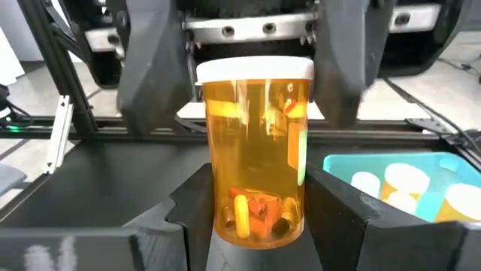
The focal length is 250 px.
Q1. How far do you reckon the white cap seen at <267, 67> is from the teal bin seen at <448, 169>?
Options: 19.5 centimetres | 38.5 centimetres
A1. 38.5 centimetres

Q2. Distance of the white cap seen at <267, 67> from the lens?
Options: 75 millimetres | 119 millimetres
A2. 75 millimetres

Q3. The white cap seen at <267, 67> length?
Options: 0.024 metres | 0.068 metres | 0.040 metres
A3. 0.040 metres

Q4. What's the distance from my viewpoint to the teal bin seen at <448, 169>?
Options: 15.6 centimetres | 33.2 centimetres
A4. 33.2 centimetres

